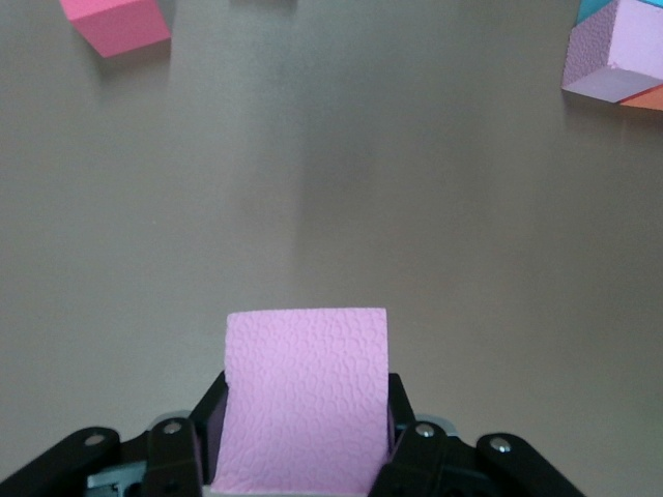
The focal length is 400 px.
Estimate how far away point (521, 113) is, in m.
0.400
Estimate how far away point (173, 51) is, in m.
0.349
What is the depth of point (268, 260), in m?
0.373
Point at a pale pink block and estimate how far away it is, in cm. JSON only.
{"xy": [307, 372], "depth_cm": 13.8}
